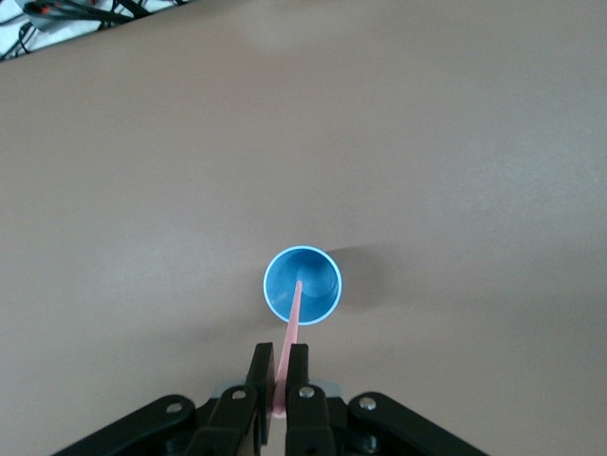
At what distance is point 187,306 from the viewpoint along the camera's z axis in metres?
0.480

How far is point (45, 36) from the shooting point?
541 mm

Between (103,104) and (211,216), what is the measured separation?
0.232m

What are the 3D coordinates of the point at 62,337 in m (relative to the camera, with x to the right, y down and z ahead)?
(-0.341, 0.151, 0.508)

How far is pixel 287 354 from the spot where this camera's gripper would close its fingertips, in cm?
0.9

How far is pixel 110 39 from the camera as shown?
522 millimetres

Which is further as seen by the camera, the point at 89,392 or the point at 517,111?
the point at 89,392

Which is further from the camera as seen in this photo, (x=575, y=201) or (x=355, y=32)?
(x=355, y=32)

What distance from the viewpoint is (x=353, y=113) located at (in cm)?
45.9

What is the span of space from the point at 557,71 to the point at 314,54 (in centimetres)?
28.8

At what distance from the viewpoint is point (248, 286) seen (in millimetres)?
468

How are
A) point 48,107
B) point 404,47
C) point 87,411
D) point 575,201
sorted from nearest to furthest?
point 575,201
point 404,47
point 87,411
point 48,107

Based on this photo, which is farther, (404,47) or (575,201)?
(404,47)

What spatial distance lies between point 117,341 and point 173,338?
8.2 centimetres

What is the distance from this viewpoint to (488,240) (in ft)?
1.395

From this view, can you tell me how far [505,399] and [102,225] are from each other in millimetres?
555

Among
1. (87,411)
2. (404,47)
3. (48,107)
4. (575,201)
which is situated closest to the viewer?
(575,201)

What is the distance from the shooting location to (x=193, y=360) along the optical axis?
0.475 meters

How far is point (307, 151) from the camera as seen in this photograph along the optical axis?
18.32 inches

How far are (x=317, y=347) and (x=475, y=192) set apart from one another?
0.265 m

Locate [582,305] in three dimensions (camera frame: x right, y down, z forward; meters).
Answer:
(0.309, 0.085, 0.405)

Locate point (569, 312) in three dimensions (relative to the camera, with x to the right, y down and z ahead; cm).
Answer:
(29.5, 9.2, 40.7)

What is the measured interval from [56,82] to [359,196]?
0.472 meters

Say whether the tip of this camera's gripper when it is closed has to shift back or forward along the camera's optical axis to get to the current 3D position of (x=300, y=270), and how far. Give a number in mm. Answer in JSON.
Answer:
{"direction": "forward", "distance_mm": 268}

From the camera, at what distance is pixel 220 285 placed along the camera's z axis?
1.556 ft

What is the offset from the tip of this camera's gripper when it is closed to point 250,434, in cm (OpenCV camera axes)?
(-0.5, -0.1, -5.9)

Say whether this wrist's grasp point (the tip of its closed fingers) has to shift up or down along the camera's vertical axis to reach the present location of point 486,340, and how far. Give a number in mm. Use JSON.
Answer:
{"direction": "down", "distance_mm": 68}
